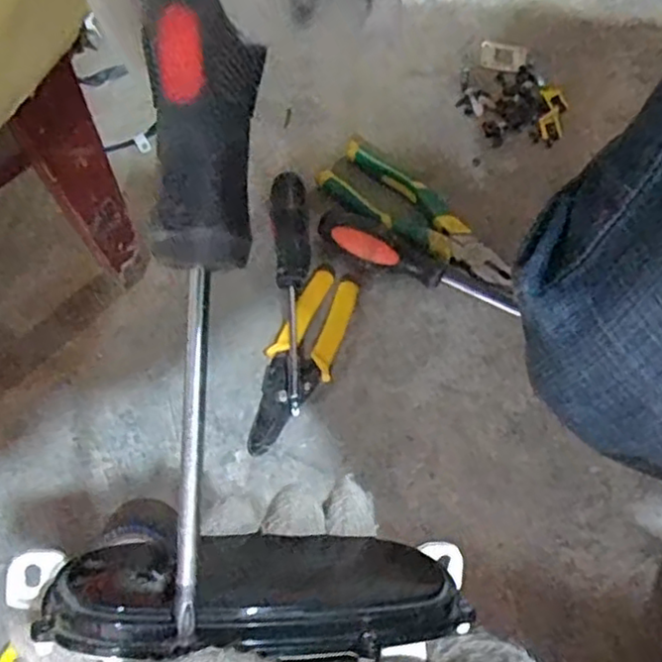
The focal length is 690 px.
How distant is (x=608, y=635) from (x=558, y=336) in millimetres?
318

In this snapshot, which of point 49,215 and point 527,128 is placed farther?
point 527,128

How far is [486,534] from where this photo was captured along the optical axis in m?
0.509

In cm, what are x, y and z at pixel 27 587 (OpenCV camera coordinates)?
(-9.9, 8.4, 21.8)

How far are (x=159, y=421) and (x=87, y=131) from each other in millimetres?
223

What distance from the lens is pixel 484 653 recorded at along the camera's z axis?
212mm

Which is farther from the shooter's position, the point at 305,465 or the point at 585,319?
the point at 305,465

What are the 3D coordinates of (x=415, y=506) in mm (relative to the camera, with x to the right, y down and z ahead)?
(63, 132, 515)

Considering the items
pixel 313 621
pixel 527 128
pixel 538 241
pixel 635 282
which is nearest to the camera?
pixel 313 621

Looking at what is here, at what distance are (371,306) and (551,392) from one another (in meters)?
0.310

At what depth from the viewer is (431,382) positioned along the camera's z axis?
1.838 feet

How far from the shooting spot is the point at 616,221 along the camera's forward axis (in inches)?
10.36

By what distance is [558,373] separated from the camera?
0.893 feet

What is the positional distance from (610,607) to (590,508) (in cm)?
7.0

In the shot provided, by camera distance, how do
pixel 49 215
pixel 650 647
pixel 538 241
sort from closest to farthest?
pixel 538 241, pixel 650 647, pixel 49 215

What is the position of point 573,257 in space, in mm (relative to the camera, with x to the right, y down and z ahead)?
(93, -28, 269)

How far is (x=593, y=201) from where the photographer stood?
0.917 feet

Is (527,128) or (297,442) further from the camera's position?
(527,128)

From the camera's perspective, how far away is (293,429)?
20.99 inches

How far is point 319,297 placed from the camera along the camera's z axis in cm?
58.2

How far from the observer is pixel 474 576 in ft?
1.623

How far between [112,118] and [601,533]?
0.541m

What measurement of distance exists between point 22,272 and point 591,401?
0.488m
